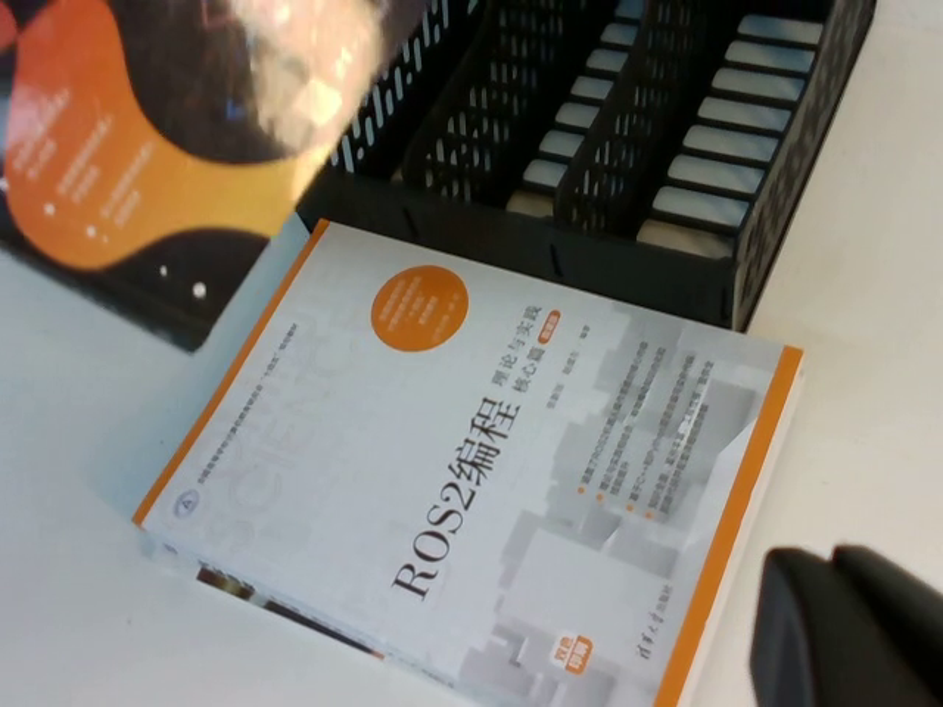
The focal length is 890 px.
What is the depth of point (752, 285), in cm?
44.0
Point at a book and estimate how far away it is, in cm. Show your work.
Pixel: (489, 475)
Opposite edges: (228, 375), (734, 561)
Apparent size = √((734 − 228)² + (561 − 375)²) = 539 px
Actual size ≈ 26.3 cm
Distance from the camera = focal length × actual size / apparent size = 890 × 26.3 / 539 = 43.4 cm
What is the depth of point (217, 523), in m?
0.428
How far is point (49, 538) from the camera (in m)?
0.490
